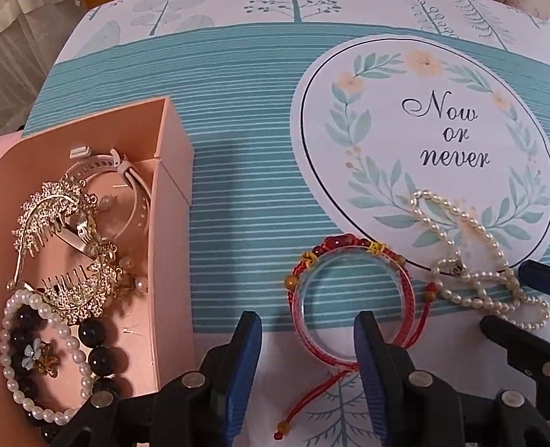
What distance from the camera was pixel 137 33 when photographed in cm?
23.5

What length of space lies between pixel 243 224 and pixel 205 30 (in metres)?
0.180

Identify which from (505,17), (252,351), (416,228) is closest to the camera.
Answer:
(252,351)

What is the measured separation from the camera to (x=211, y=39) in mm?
221

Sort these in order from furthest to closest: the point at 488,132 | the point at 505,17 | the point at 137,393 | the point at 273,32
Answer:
the point at 505,17
the point at 273,32
the point at 488,132
the point at 137,393

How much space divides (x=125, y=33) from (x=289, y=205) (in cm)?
24.1

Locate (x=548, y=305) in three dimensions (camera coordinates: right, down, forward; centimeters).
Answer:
(16.5, 5.0, 13.4)

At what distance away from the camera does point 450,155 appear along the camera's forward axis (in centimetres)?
17.4

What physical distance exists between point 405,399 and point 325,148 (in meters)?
0.142

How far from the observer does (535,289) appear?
0.461 feet

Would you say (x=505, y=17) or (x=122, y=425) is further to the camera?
(x=505, y=17)

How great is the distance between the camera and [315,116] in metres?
0.187

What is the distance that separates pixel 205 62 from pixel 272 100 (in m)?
0.068

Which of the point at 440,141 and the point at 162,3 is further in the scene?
the point at 162,3

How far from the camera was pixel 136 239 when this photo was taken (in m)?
0.155

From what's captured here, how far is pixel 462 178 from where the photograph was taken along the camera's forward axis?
0.168 metres

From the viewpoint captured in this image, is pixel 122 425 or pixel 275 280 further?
pixel 275 280

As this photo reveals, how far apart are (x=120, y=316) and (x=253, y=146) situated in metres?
0.120

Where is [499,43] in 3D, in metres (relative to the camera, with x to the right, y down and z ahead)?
(0.222, -0.190, 0.223)

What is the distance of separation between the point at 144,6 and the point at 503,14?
16.53 inches

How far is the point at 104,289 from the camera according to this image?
13.5 cm

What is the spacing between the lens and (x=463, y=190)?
165 millimetres

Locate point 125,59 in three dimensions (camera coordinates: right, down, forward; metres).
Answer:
(-0.131, -0.139, 0.221)
